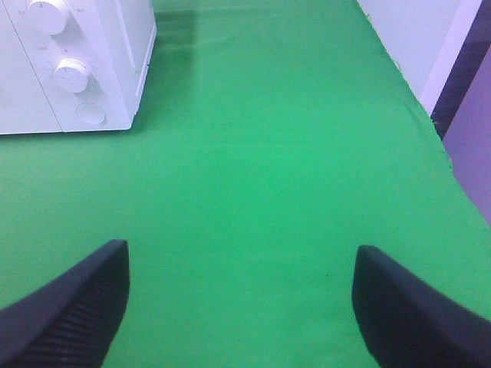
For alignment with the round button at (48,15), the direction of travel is left.
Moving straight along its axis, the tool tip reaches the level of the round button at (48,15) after 325 mm.
